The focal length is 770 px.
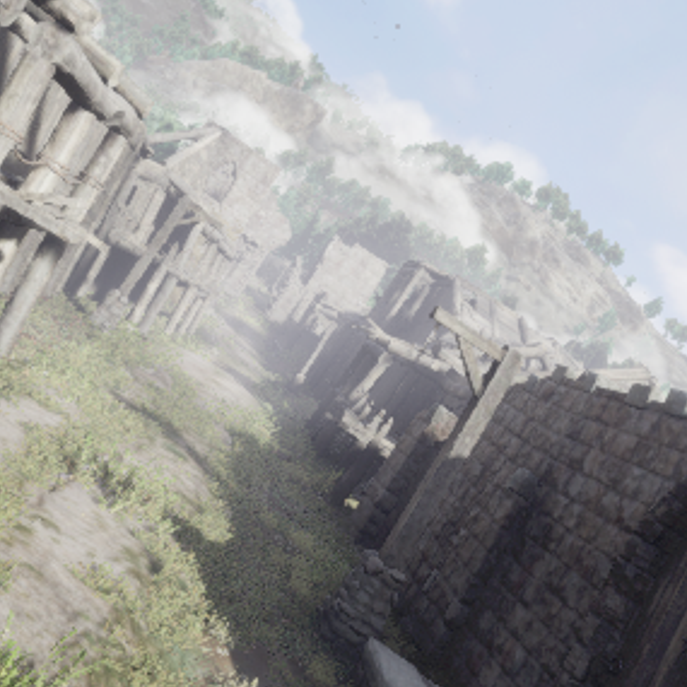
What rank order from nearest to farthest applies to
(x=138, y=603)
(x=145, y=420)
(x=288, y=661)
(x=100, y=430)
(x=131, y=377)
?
(x=138, y=603), (x=288, y=661), (x=100, y=430), (x=145, y=420), (x=131, y=377)

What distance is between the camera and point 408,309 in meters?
51.1

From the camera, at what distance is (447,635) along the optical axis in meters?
13.1

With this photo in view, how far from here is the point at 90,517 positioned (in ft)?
31.2

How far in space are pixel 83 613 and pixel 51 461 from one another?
3.27m

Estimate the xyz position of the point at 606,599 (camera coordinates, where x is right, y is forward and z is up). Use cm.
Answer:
(331, 1056, -311)

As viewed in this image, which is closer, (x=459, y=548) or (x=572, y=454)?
(x=572, y=454)

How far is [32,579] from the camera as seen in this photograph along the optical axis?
7.40 meters

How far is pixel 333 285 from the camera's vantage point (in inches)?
3015

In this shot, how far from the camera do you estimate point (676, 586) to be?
10.0m

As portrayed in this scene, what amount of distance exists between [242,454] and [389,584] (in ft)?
25.3

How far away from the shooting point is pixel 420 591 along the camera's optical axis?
1507cm

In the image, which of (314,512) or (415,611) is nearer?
(415,611)

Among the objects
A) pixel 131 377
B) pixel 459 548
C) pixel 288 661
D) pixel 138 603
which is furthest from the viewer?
pixel 131 377

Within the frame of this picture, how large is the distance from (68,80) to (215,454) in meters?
8.09

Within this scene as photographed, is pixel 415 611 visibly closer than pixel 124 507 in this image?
No

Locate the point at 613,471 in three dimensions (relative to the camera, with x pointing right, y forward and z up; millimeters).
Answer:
(3858, 11664, -1715)

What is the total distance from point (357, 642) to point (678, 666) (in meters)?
4.10

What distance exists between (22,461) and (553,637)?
728 cm

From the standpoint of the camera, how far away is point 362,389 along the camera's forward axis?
1104 inches

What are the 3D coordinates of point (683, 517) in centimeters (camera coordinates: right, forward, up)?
(422, 1023, -205)

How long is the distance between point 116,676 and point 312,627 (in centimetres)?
467

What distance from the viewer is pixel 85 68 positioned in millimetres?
10322
